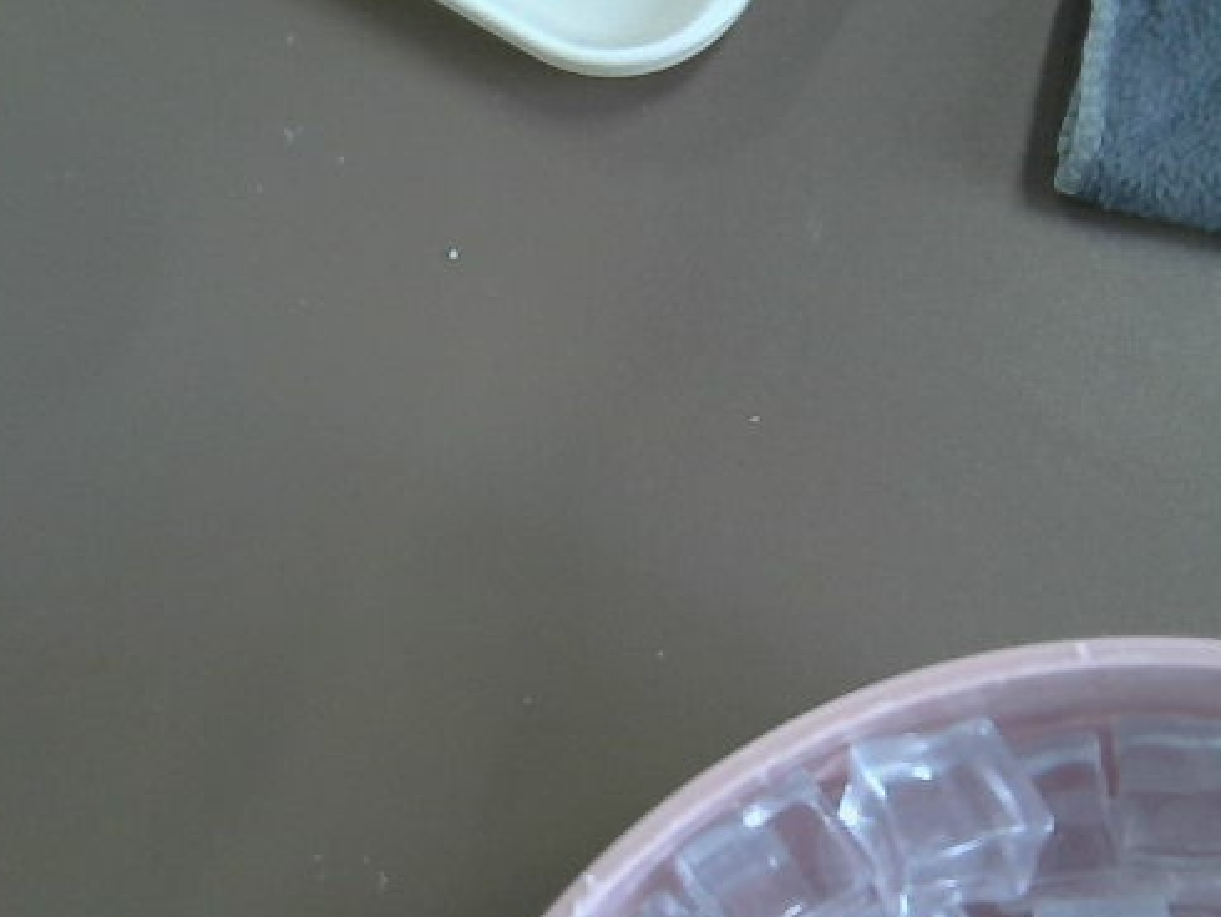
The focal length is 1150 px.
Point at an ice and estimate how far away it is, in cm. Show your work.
Location: (950, 823)
Edge pixels: (854, 835), (1040, 799)
Span in pixels = √((1040 − 854)² + (835 − 799)²) = 189 px
Real span ≈ 3.1 cm
Depth = focal length × real span / span in pixels = 1150 × 3.1 / 189 = 18.9 cm
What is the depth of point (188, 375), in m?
0.25
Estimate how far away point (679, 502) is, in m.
0.25
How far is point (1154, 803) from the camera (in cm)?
18.7
